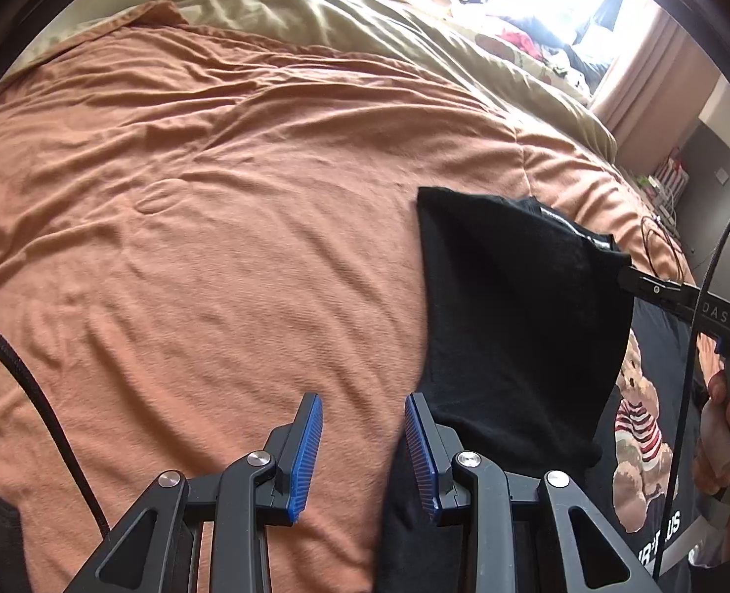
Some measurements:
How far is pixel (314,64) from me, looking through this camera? 37.8 cm.
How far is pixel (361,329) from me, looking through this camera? 18.2 cm.
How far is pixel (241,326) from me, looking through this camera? 16.3 cm.
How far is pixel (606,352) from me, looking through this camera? 17.2 cm.
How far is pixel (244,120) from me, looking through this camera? 27.4 cm.
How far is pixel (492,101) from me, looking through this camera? 53.7 cm.
